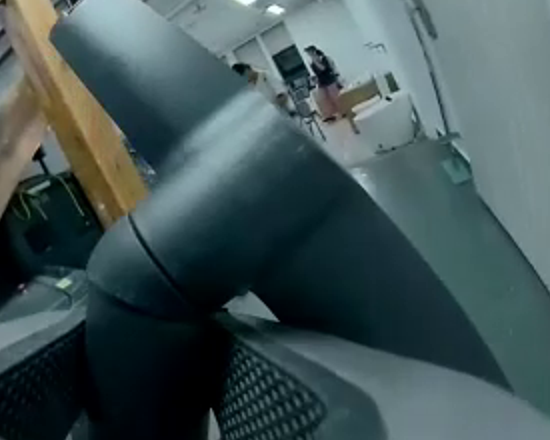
<question>i need the depth for the point at 79,141
In meters, please. Return JSON.</question>
<answer>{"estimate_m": 0.804}</answer>
<question>i need the depth for the point at 47,183
In meters, please. Return JSON.</question>
<answer>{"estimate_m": 1.104}</answer>
<question>i need the depth for the point at 367,63
In meters, please. Return JSON.</question>
<answer>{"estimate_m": 4.909}</answer>
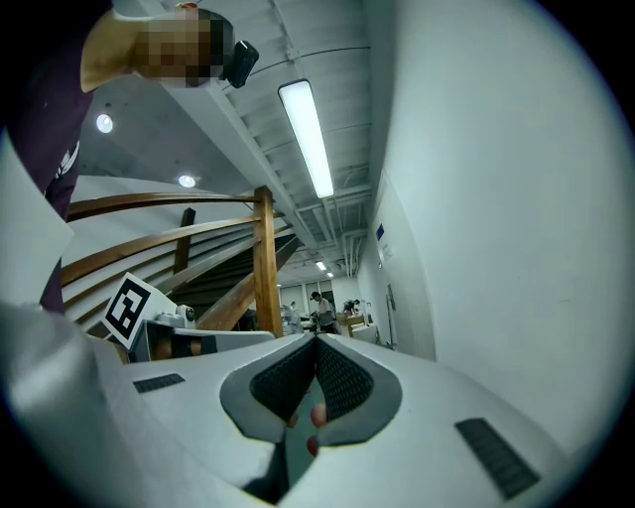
<question>i need the depth for the point at 415,171
In meters, please. Return JSON.</question>
<answer>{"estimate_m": 0.745}</answer>
<question>i need the depth for the point at 248,227
In meters, please. Return JSON.</question>
<answer>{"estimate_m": 3.386}</answer>
<question>i need the depth for the point at 415,158
In meters, please. Return JSON.</question>
<answer>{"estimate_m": 0.696}</answer>
